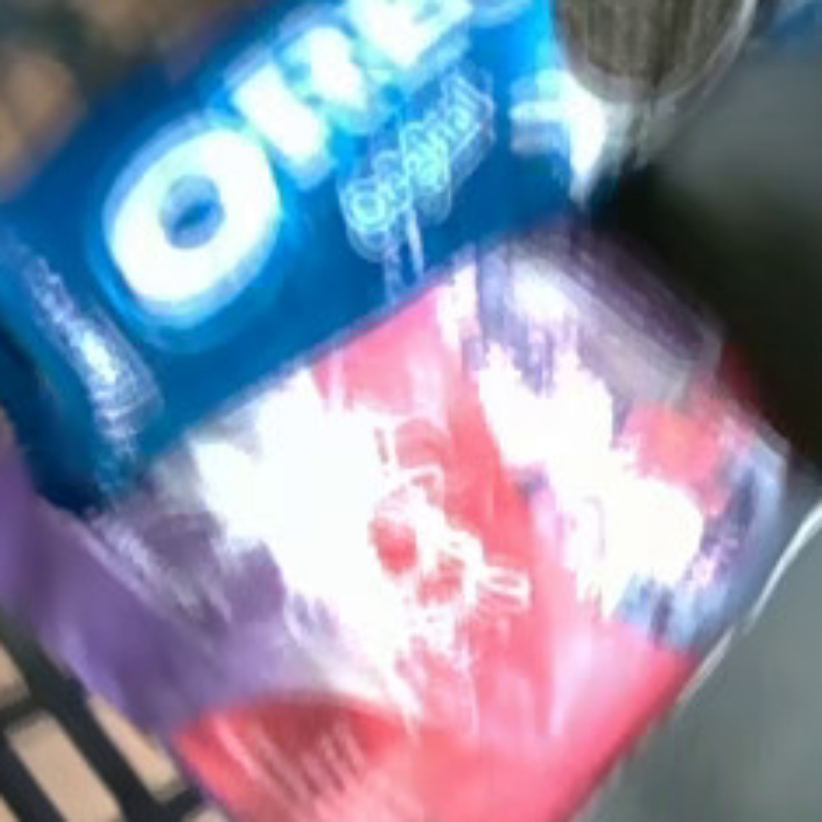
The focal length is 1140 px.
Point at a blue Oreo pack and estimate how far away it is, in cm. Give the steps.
Pixel: (264, 187)
Opposite edges: (218, 46), (383, 306)
Apparent span = √((383 − 218)² + (306 − 46)²) = 308 px
True span ≈ 5.1 cm
Depth = focal length × true span / apparent span = 1140 × 5.1 / 308 = 18.9 cm
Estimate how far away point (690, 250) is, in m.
0.23
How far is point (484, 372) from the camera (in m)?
0.20
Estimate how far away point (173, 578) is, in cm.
21.3
